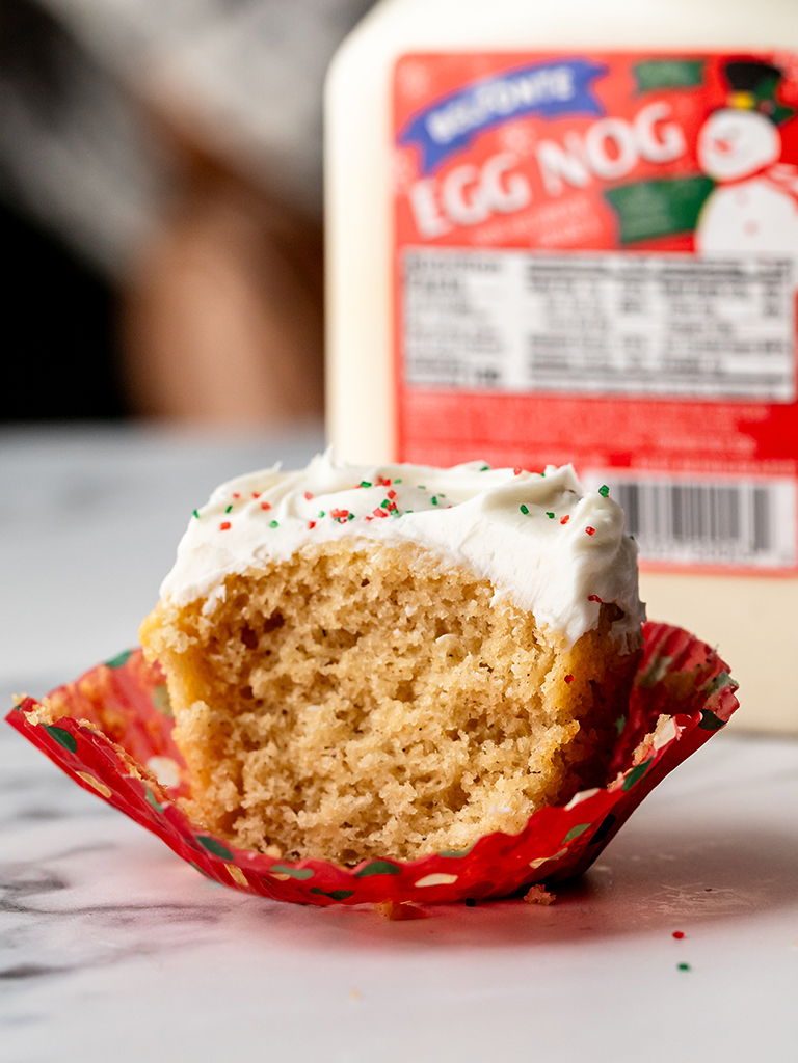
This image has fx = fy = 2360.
1. In the actual world, the pleated paper liner at <496, 868> is how far from the cupcake at <396, 654>?
I get 37 millimeters.
2. Can you tell how far the pleated paper liner at <496, 868> is from the camera?
Somewhere near 322 millimeters.
3. What is the distance between the camera and the spot at pixel <744, 221>?
407 millimeters, roughly.
